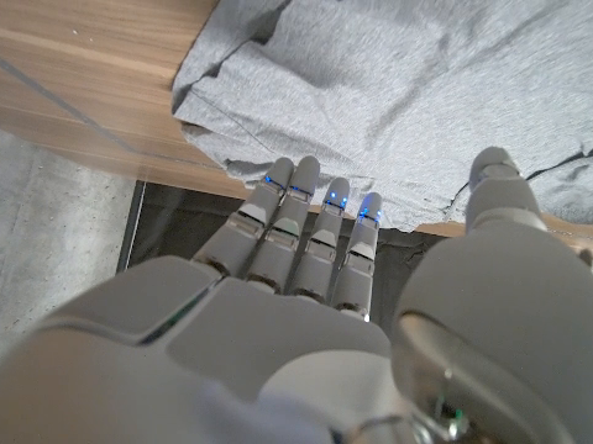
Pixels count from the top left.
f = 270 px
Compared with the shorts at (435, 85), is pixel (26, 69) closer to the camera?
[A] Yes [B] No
B
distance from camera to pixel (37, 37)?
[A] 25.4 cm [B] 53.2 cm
A
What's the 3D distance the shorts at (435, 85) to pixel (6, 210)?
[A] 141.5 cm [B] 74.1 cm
B
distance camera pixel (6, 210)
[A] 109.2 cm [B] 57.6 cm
B
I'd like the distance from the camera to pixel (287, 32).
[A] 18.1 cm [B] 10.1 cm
A
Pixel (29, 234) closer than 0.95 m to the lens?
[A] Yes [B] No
A
